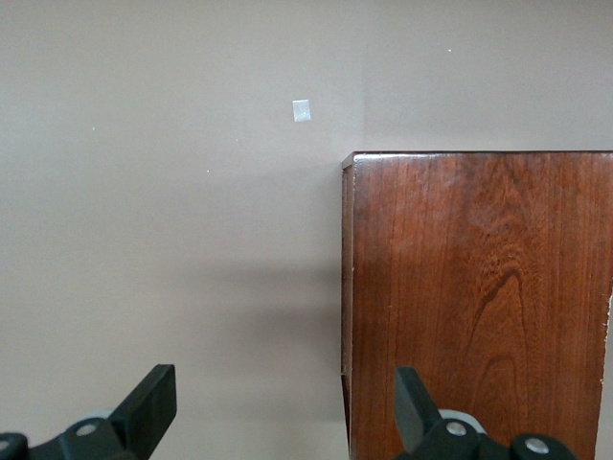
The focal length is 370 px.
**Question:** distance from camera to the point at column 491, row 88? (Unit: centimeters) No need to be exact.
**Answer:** 54 centimeters.

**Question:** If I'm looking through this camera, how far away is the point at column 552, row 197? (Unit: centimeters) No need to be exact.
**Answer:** 35 centimeters.

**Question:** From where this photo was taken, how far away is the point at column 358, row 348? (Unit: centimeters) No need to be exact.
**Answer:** 37 centimeters.

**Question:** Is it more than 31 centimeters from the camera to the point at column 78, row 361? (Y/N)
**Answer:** Y.

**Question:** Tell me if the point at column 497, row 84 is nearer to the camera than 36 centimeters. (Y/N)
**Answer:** N.

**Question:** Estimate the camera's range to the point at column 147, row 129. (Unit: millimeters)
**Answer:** 551 millimeters.

